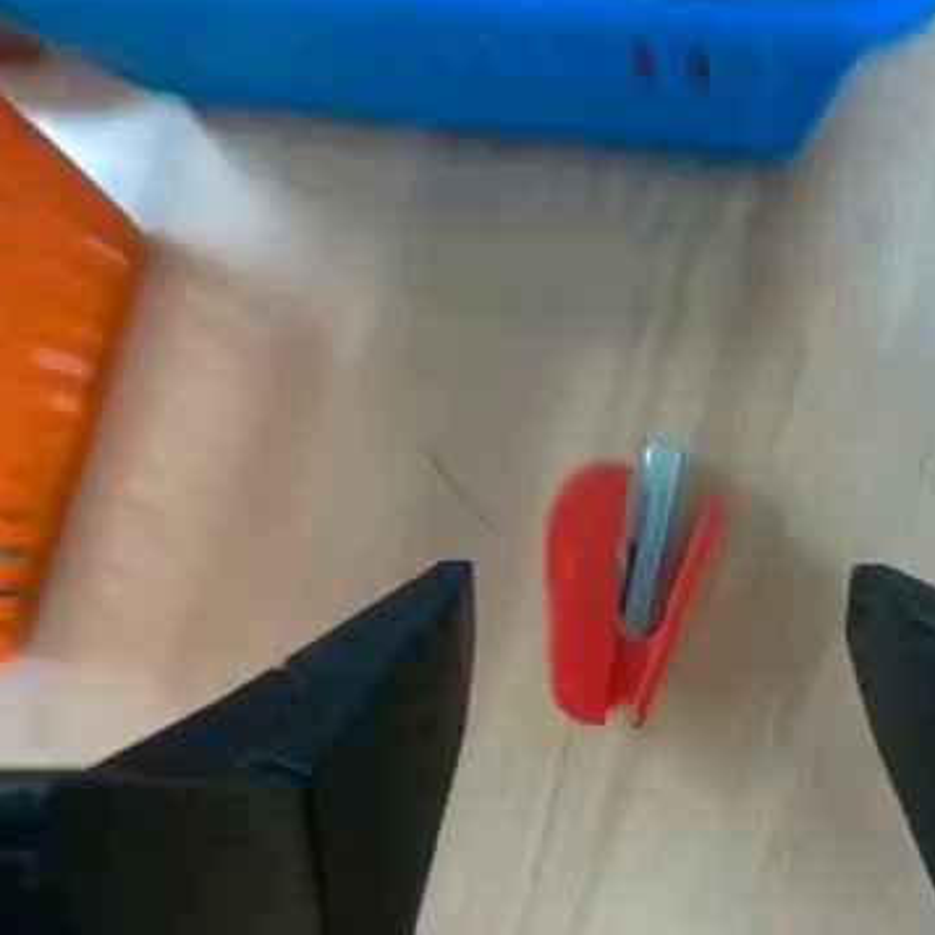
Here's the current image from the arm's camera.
need distance the small red stapler remover seen at (627, 551) to the blue basket seen at (692, 72)
Answer: 7.3 cm
I need the width of the small red stapler remover.
Answer: 2.5 cm
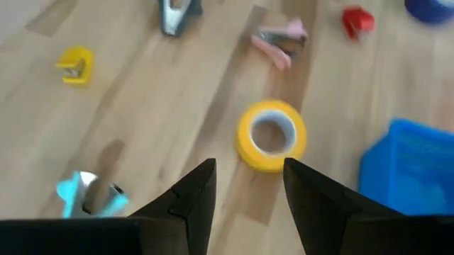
need distance the yellow tape roll seen at (272, 110) to the blue basket seen at (407, 163)
Answer: 14.2 cm
I need the width of the yellow tape roll seen at (272, 110).
Answer: 6.1 cm
